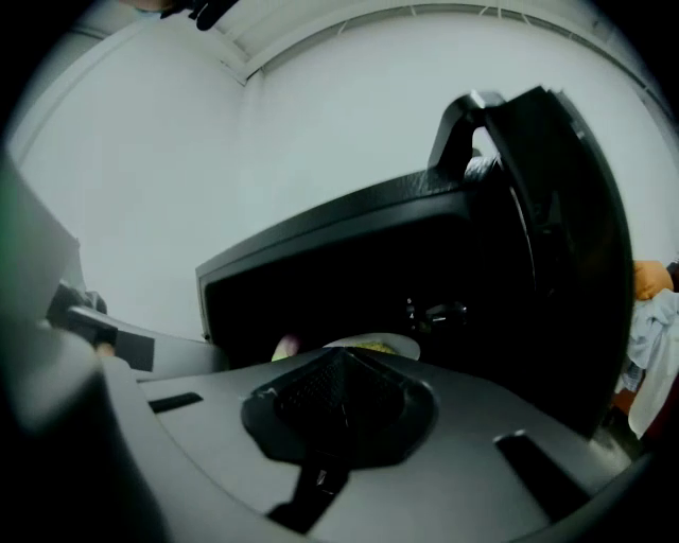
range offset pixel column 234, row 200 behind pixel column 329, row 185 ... 16.8 cm
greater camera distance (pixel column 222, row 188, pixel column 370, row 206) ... Pixel column 222, row 188
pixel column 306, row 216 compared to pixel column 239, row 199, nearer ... Pixel column 306, row 216
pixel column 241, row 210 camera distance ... 65.7 cm
